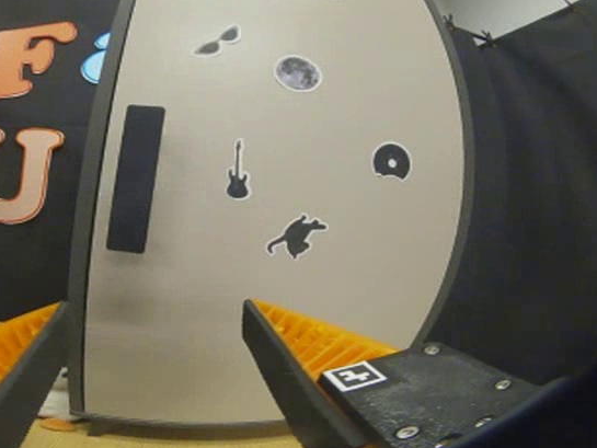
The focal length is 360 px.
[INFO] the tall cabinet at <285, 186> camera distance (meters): 0.31
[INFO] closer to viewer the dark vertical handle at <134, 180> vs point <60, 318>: point <60, 318>
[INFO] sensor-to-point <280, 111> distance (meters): 0.30
